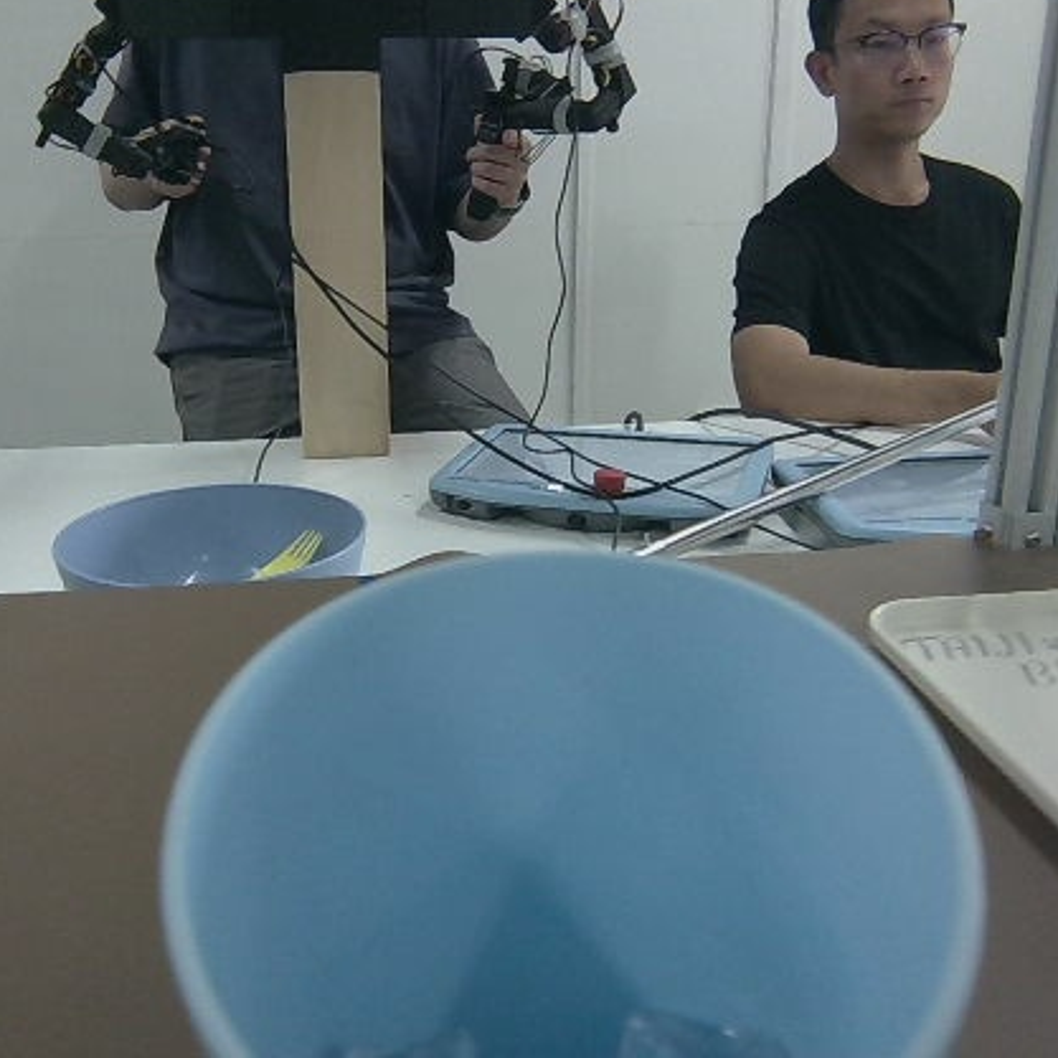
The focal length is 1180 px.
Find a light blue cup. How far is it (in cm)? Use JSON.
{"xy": [516, 803], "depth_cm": 20.7}
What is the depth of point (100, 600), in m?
0.633
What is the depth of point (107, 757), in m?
0.481
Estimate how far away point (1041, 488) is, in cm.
67.6
